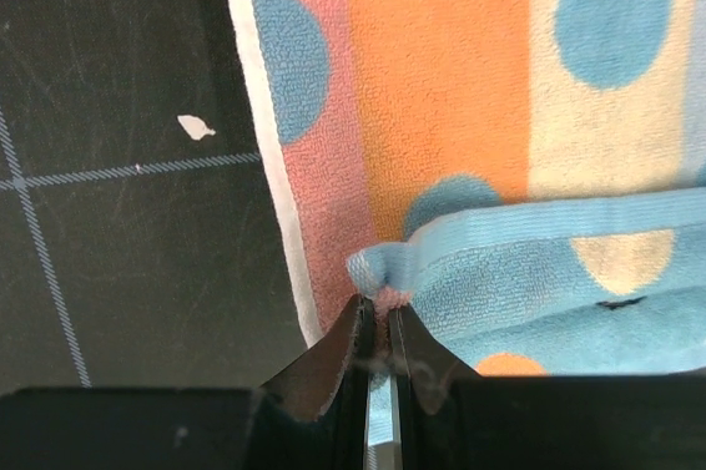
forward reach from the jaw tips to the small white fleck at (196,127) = 0.055 m
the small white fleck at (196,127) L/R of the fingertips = left
